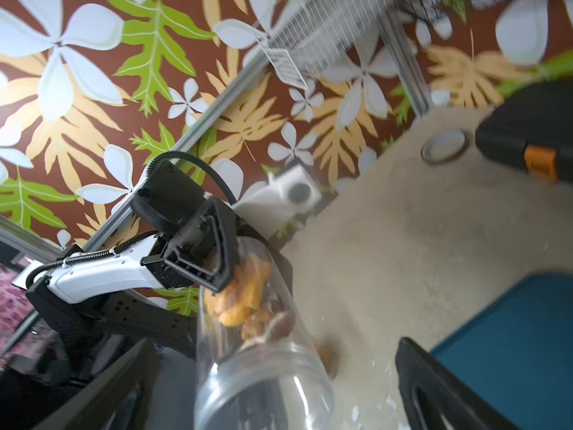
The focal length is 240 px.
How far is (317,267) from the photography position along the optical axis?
0.620 metres

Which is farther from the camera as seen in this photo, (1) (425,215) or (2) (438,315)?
(1) (425,215)

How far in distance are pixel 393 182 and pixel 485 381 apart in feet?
1.358

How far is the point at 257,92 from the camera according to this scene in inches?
24.24

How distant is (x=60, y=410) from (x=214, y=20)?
0.660 meters

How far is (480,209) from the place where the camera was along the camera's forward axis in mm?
445

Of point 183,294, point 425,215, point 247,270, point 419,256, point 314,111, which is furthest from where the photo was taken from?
point 183,294

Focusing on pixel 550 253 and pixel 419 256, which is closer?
pixel 550 253

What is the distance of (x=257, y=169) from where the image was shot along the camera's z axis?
27.45 inches

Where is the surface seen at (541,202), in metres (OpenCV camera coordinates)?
(0.391, -0.018, 0.392)

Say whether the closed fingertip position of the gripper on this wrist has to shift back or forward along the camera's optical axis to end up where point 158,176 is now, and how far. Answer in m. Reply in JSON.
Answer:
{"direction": "forward", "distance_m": 0.157}

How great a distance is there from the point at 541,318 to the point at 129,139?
80.1cm

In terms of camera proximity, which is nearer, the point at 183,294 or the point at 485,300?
the point at 485,300

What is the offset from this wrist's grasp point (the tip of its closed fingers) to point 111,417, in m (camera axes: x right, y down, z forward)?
(-0.048, 0.006, -0.025)

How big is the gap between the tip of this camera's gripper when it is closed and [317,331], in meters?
0.456

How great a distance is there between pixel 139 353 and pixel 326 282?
1.718 feet

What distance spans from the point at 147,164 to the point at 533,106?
31.18 inches

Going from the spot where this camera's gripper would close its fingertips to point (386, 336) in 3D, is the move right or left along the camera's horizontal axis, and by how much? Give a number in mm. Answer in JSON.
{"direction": "right", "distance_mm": 173}

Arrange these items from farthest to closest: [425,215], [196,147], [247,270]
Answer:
[196,147]
[425,215]
[247,270]

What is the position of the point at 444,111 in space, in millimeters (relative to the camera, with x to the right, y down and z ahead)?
(416, -254, 659)

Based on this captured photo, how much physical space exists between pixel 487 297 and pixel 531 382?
10.0 centimetres

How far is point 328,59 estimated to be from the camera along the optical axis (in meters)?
0.476

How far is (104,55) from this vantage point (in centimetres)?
49.9

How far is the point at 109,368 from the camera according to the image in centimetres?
7.3

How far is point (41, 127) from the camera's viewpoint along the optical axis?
0.516 meters

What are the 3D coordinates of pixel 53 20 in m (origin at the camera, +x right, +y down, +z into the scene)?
(-0.465, -0.361, 0.455)

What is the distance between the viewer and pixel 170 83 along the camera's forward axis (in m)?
0.552
